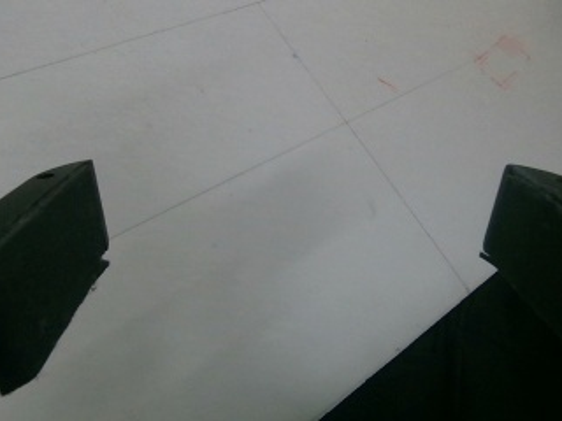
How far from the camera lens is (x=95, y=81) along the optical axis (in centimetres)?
17.9

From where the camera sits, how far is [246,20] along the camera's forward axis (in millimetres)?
216

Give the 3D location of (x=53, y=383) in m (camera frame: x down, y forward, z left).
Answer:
(0.061, 0.132, 0.081)

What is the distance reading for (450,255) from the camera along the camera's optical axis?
0.193m

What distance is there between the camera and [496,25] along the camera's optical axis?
268 mm

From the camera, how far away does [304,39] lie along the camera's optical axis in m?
0.221

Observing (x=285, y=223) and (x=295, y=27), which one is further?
(x=295, y=27)

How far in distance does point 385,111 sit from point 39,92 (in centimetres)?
17.6

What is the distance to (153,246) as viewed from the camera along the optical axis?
0.518 ft

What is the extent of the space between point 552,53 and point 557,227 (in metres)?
0.270

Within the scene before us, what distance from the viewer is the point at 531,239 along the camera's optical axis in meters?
0.078

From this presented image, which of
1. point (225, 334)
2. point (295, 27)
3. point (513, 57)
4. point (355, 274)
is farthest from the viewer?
point (513, 57)

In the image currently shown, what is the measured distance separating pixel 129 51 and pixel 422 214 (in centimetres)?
17.1

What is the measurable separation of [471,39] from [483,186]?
112 millimetres

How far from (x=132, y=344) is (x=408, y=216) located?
0.460 feet

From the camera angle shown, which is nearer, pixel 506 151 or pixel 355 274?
pixel 355 274

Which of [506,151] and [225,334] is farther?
[506,151]

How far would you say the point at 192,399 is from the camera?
5.56 inches

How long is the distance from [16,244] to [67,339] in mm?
97

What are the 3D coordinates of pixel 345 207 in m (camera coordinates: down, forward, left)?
(-0.001, 0.188, -0.031)

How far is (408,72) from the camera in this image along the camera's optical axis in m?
0.231

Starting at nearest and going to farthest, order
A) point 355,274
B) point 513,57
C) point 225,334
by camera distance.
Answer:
point 225,334 < point 355,274 < point 513,57

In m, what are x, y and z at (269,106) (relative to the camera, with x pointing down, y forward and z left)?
(-0.055, 0.198, 0.006)
